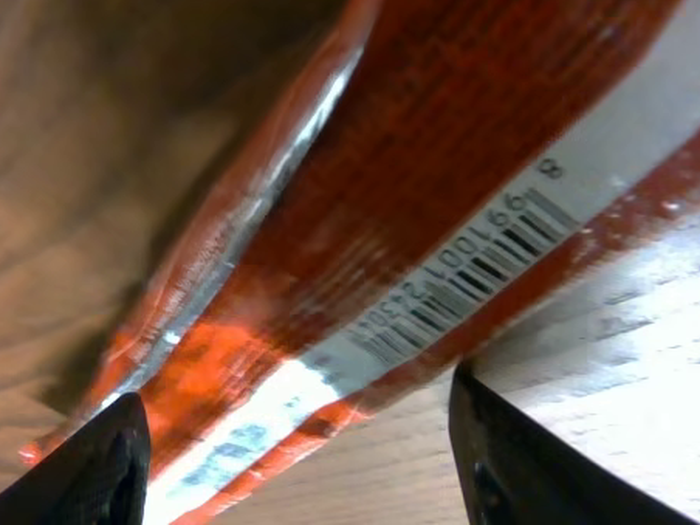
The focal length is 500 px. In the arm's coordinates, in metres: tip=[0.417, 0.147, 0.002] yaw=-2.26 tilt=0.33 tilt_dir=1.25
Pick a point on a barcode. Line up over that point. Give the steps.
Barcode: pixel (497, 251)
Spot straight below the gripper: (293, 405)
Error right in the picture ≈ 0.030 m
Error up in the picture ≈ 0.040 m
Picture right, in the arm's axes = (cos(yaw), sin(yaw)) = (cos(-2.26), sin(-2.26)) = (-0.636, -0.772)
Picture up, in the arm's axes = (-sin(yaw), cos(yaw)) = (0.772, -0.636)
Move = error right × picture right + error up × picture up = 0.030 × (-0.636, -0.772) + 0.040 × (0.772, -0.636) = (0.012, -0.049) m
Target = tip + move = (0.417, 0.147) + (0.012, -0.049) = (0.429, 0.098) m
Length of the move = √(0.012² + (-0.049)²) = 0.050 m
Lined up already (within 0.02 m)? 0.050 ≥ 0.02, so no
